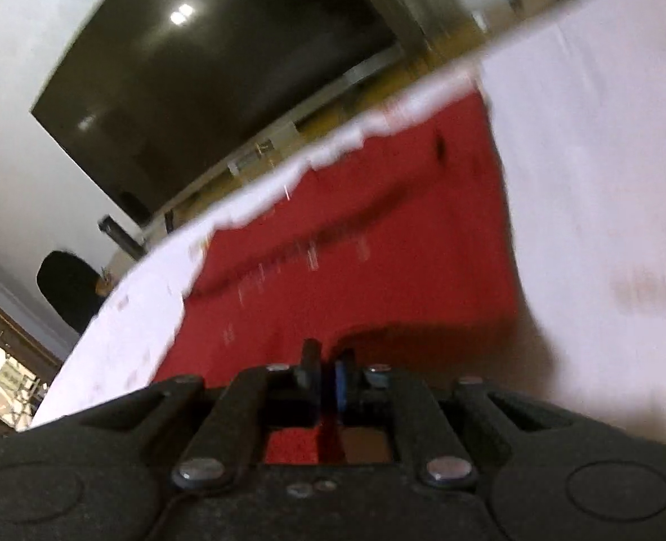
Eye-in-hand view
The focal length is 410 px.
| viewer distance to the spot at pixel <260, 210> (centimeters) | 63.7 |
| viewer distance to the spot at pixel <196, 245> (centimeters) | 76.5 |
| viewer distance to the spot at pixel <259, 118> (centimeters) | 118.0 |
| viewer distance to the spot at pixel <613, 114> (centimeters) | 28.9 |
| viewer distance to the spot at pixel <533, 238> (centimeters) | 26.7 |
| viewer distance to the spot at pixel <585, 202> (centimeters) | 25.4 |
